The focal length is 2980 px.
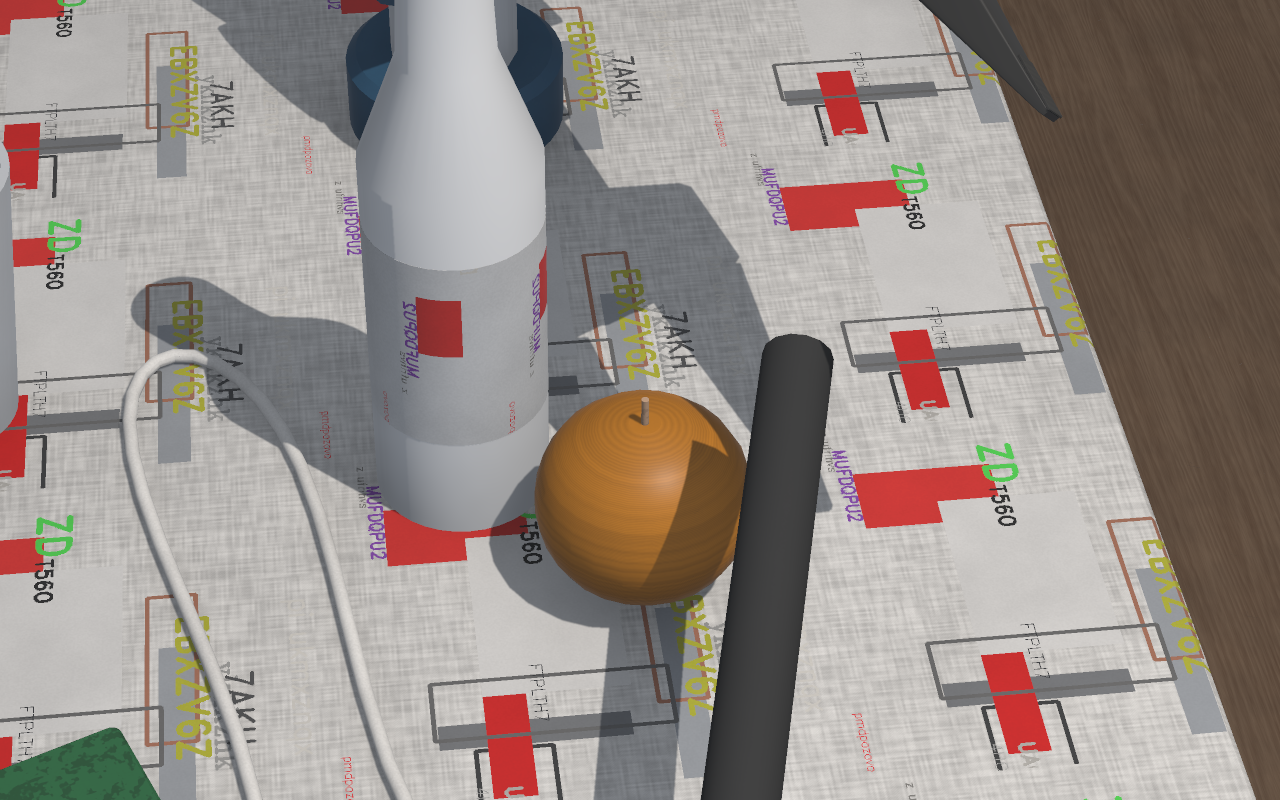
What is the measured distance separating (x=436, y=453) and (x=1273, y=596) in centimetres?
126.1

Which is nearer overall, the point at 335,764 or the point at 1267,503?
the point at 335,764

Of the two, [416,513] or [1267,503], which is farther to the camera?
[1267,503]

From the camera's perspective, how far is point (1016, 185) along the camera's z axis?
45.74 inches

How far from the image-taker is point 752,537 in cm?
85.9

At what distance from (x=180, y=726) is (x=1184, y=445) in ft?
4.66

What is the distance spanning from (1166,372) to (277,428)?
1376mm

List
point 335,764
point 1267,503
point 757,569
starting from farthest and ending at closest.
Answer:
point 1267,503 > point 335,764 > point 757,569

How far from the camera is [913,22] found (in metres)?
1.24

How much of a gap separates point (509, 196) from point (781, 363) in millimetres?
104

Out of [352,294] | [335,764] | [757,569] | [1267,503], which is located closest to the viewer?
[757,569]

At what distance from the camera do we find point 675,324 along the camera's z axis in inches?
43.23

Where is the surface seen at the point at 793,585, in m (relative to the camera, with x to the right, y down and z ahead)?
(0.044, 0.053, 0.850)

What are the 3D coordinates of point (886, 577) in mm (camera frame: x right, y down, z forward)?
(83, 60, 1002)

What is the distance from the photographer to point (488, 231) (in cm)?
93.2

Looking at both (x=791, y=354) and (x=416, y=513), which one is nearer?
(x=791, y=354)

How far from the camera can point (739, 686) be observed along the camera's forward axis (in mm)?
827

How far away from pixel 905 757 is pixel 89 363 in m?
0.34

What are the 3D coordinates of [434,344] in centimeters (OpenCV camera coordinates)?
(-6.6, -1.8, 96.0)

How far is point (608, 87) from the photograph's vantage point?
120.7cm

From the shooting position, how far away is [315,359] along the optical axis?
108.2 cm

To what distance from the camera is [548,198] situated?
3.783ft

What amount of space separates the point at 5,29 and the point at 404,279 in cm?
36.2
